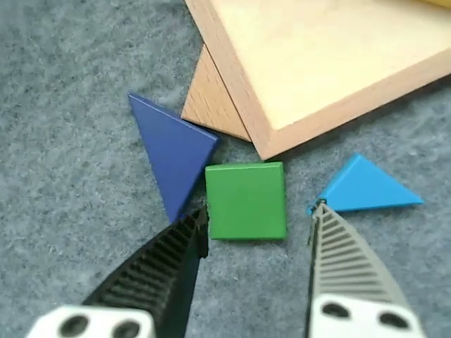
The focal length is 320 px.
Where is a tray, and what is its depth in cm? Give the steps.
Location: (229, 64)
Endpoints: (193, 79), (436, 79)
Apparent span = 436 − 193 = 243 px
Actual span ≈ 10.0 cm
Distance from the camera = focal length × actual span / apparent span = 320 × 10.0 / 243 = 13.2 cm
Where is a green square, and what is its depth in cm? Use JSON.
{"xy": [246, 201], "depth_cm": 14.2}
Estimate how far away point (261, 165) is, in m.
0.140
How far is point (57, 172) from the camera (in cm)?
16.6
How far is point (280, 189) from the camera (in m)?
0.138
